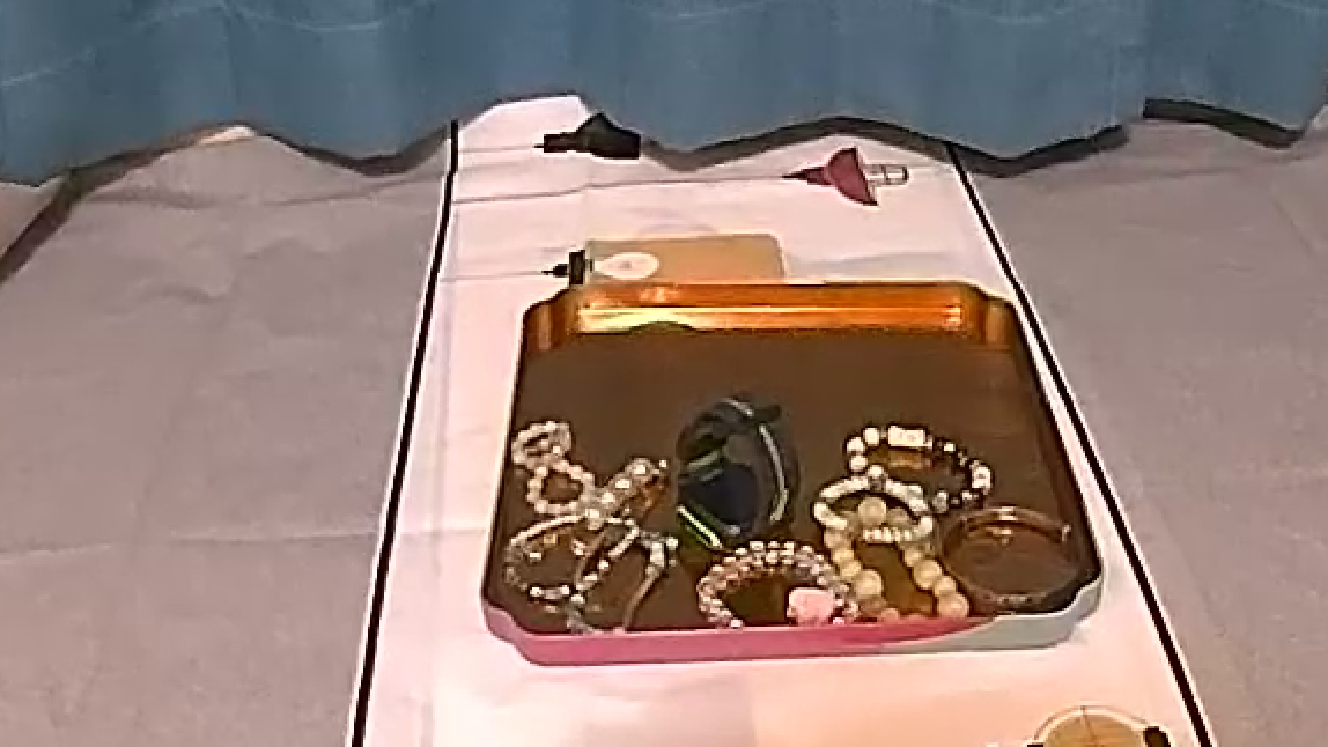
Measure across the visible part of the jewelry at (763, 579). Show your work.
Physical size ~ 5.8 cm
Edge pixels: (696, 596), (831, 564)
Size in pixels = sqrt((831 - 696)**2 + (596 - 564)**2) = 139 px
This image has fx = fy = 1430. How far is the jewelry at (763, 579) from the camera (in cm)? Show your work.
Depth = focal length * physical size / size in pixels = 1430 * 5.8 / 139 = 59.7 cm
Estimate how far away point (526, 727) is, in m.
0.54
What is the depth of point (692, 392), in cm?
69.8
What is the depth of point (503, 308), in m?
0.77
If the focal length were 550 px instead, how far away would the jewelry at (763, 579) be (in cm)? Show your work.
Depth = focal length * physical size / size in pixels = 550 * 5.8 / 139 = 22.9 cm
